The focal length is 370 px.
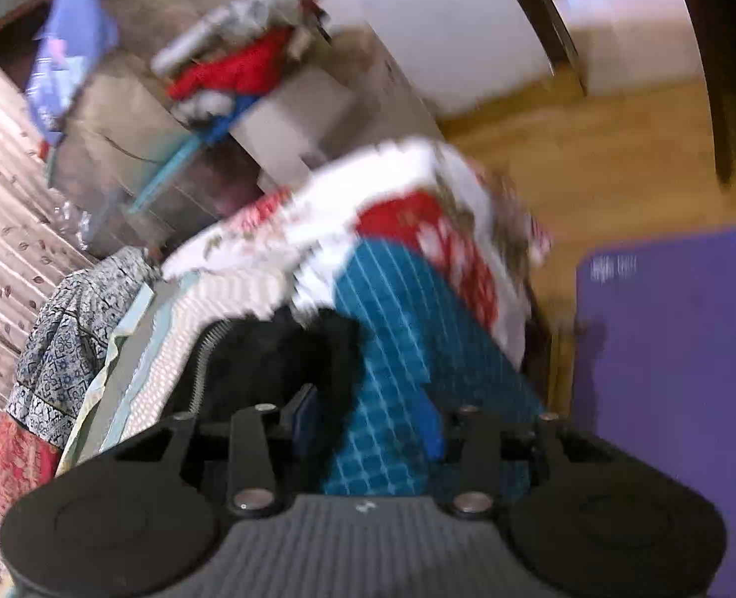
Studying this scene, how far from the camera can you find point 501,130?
1346 mm

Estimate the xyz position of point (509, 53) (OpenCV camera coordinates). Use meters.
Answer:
(0.510, -0.887, 1.062)

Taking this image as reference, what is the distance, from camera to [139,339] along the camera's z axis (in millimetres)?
548

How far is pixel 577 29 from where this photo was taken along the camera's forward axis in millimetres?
910

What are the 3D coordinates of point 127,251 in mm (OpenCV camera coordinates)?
(-563, -113, 738)

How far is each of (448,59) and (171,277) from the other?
3.967 feet

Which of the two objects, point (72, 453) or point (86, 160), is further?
point (86, 160)

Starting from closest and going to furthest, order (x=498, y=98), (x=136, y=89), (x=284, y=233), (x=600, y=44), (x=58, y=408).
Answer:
1. (x=284, y=233)
2. (x=136, y=89)
3. (x=58, y=408)
4. (x=600, y=44)
5. (x=498, y=98)

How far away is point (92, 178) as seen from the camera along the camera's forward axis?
833 millimetres

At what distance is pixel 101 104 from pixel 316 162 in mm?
447

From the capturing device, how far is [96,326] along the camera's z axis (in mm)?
651

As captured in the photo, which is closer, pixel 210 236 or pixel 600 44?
pixel 210 236

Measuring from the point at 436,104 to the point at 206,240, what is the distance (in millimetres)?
1142

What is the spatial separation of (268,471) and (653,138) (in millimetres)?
1300

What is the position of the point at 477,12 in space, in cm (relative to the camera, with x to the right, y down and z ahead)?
(38.0, -98.9, 96.4)

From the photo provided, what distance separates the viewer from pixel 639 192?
0.776 meters

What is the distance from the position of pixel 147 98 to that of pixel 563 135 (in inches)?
49.07

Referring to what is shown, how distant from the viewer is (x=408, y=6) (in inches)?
39.91

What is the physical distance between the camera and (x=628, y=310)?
597 millimetres

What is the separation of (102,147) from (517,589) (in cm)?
86.9

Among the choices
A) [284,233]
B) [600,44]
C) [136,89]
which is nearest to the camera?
[284,233]

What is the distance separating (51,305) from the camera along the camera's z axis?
72.2 centimetres
